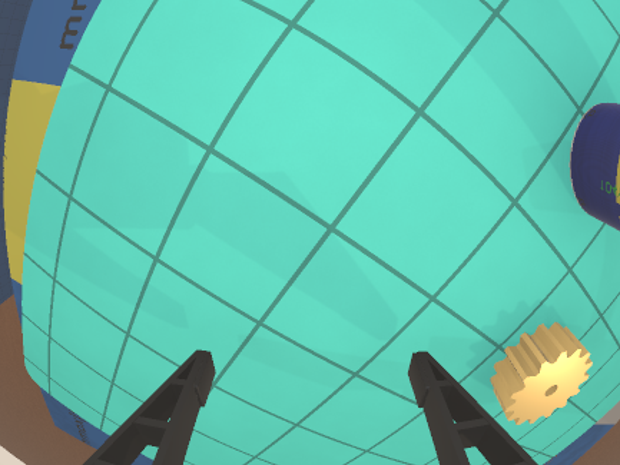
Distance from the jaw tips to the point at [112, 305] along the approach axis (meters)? Something like 0.019m.
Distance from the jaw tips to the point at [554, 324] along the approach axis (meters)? Something like 0.009m.
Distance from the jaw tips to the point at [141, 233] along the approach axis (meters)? Something like 0.018m.
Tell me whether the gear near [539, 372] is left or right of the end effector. right
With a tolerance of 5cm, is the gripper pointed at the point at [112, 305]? No.
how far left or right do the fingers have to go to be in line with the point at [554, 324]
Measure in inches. It comes to 5.0in to the right.
